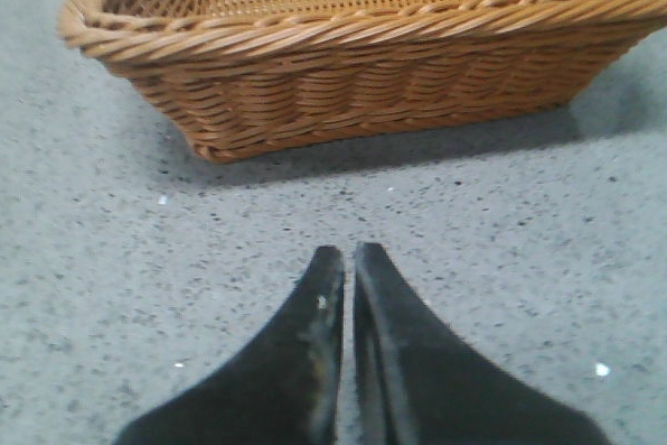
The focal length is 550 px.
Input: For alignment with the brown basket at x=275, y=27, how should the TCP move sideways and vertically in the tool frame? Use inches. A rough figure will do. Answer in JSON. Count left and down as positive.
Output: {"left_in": 1, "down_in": -2}
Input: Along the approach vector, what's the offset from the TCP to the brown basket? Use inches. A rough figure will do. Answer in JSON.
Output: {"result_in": 3}
